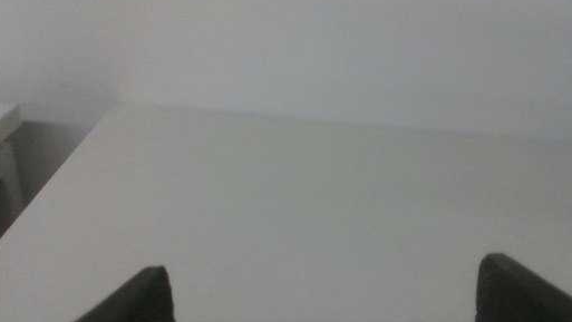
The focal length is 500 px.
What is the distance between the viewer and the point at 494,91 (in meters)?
0.62

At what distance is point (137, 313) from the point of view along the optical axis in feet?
0.32

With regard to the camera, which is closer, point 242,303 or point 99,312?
point 99,312

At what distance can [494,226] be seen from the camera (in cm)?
45.2

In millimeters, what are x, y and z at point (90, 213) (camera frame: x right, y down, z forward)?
(-168, 46, 449)

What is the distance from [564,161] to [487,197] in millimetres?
155

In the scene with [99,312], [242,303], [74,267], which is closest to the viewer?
[99,312]

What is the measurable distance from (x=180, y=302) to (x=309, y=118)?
34.8 cm

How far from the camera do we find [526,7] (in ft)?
1.86

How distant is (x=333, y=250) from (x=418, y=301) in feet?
0.27

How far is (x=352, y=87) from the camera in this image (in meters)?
0.63

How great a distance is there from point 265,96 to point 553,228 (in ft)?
1.18

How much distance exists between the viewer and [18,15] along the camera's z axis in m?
0.61

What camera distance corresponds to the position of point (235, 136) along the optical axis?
597 mm

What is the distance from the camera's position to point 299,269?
1.280ft

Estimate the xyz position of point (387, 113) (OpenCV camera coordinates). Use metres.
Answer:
(0.130, -0.062, 0.640)

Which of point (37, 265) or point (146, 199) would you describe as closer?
point (37, 265)

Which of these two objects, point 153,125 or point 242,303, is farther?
point 153,125

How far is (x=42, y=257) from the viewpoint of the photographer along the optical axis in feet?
1.29

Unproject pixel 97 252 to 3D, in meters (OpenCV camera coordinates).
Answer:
(-0.145, 0.071, 0.401)

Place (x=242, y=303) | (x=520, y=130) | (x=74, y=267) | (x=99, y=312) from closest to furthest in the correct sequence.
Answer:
(x=99, y=312) < (x=242, y=303) < (x=74, y=267) < (x=520, y=130)

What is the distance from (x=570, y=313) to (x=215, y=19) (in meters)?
0.56

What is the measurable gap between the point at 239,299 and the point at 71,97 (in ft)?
1.36
